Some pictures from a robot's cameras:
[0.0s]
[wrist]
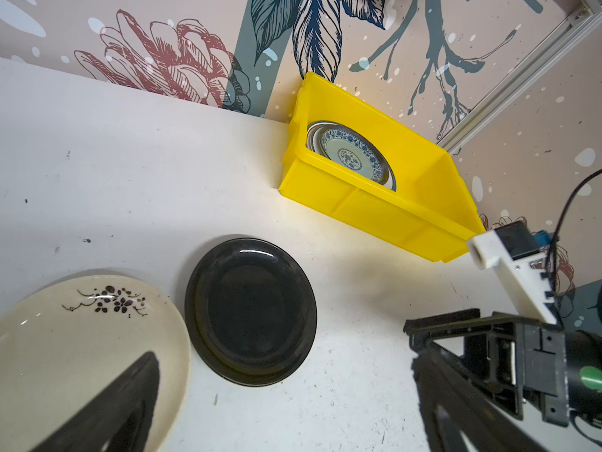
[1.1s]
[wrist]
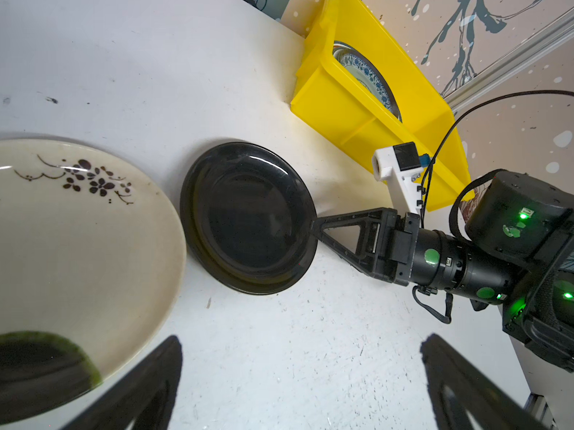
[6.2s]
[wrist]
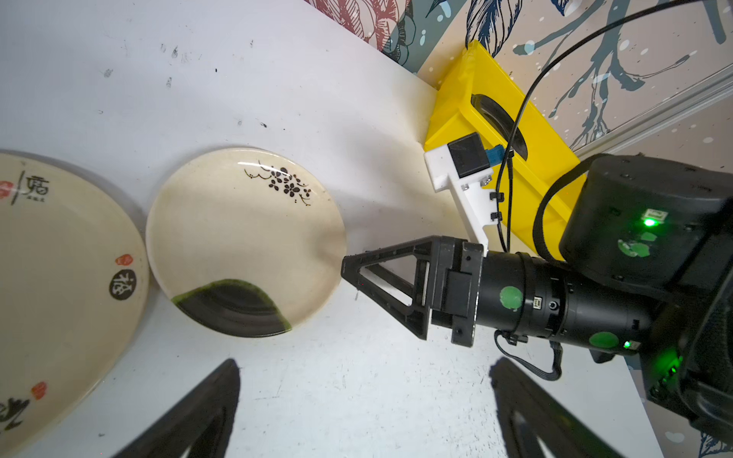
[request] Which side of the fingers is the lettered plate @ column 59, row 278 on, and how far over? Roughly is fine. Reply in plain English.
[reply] 18cm to the left, more or less.
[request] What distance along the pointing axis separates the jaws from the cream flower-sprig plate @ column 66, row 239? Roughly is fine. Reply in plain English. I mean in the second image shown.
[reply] Roughly 8cm.
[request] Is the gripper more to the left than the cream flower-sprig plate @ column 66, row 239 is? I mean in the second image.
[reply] no
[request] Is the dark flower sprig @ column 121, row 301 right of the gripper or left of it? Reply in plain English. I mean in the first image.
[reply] Left!
